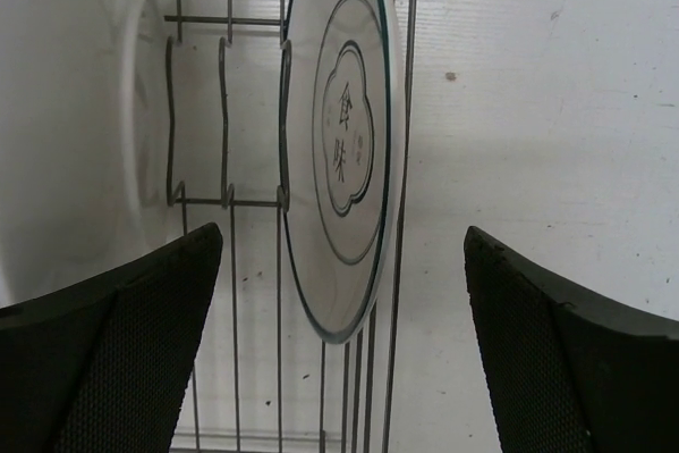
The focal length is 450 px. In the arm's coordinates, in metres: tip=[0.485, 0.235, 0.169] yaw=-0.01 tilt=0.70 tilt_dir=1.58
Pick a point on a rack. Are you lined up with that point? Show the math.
Rack: at (365, 418)
Going straight down, the gripper lands at: (355, 170)
Offset right in the image ≈ 0.009 m
Offset up in the image ≈ -0.194 m
Image right, in the arm's axes = (cos(yaw), sin(yaw)) = (cos(-0.01), sin(-0.01)) = (1.000, -0.010)
Image up, in the arm's axes = (-sin(yaw), cos(yaw)) = (0.010, 1.000)
Move = offset right × image right + offset up × image up = 0.009 × (1.000, -0.010) + (-0.194) × (0.010, 1.000) = (0.007, -0.194) m
Target = tip + move = (0.485, 0.235) + (0.007, -0.194) = (0.492, 0.041) m
Length of the move = √(0.007² + (-0.194)²) = 0.194 m
Lined up (within 0.02 m)? 0.194 ≥ 0.02, so no
